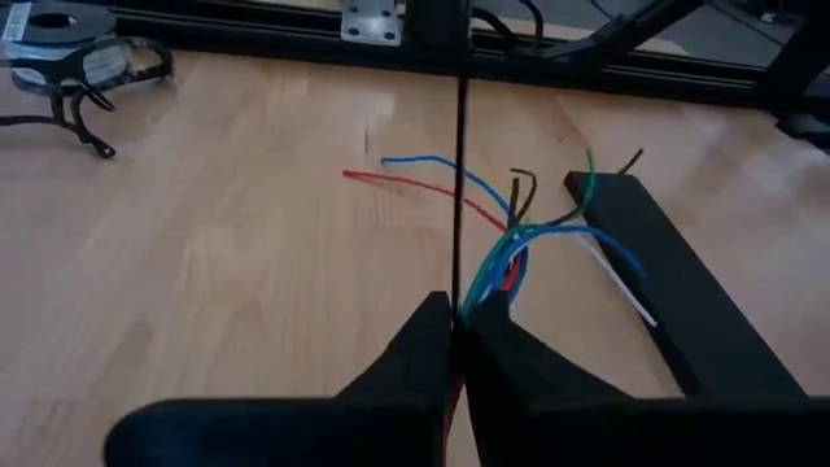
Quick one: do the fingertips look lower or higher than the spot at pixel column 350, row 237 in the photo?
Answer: lower
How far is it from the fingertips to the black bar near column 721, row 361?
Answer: 15.8 centimeters
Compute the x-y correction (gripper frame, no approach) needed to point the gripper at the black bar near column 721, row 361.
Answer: 12.9 centimeters right, then 6.4 centimeters down
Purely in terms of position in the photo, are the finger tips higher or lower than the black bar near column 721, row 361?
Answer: higher
